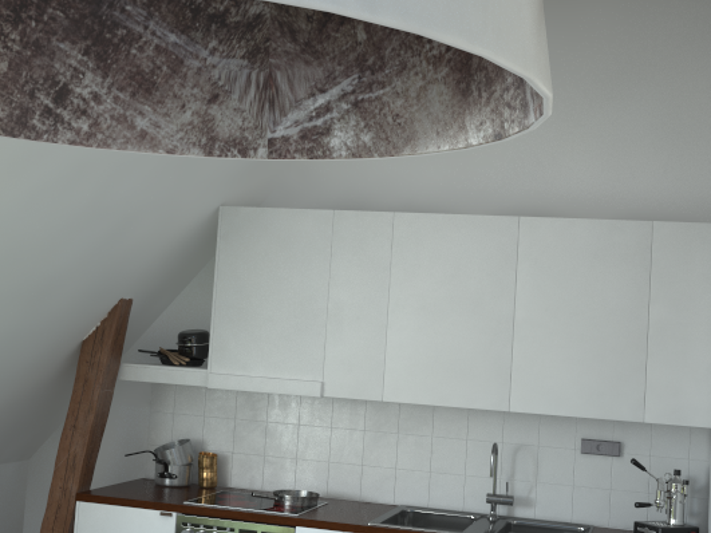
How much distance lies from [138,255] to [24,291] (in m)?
0.74

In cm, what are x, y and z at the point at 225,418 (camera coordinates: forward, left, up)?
(633, 69, -81)

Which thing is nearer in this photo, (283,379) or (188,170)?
(188,170)

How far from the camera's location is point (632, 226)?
5.41 meters

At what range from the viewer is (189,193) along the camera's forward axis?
5.55 m

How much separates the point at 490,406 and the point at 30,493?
2.74 meters

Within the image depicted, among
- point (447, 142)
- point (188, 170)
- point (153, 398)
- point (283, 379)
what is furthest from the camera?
point (153, 398)

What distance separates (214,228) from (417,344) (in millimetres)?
1266

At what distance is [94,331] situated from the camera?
589 cm

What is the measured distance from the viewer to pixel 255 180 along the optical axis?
6044 mm

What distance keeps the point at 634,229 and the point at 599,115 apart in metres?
0.79

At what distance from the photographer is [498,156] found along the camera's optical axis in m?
6.06

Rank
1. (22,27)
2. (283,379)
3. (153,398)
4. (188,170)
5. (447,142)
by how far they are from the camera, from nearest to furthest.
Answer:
(447,142) < (22,27) < (188,170) < (283,379) < (153,398)

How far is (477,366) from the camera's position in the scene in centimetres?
554

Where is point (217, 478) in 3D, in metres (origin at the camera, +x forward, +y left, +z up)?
(6.32, 0.73, -1.13)

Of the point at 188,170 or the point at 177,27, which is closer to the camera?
the point at 177,27

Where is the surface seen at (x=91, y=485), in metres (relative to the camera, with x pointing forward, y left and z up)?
(6.51, 1.45, -1.20)

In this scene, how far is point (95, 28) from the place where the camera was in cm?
131

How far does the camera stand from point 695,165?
580cm

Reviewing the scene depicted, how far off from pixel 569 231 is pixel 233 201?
171 cm

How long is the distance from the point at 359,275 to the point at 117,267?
1152mm

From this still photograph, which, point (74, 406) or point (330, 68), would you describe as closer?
point (330, 68)

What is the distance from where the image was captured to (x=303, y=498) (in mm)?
5765
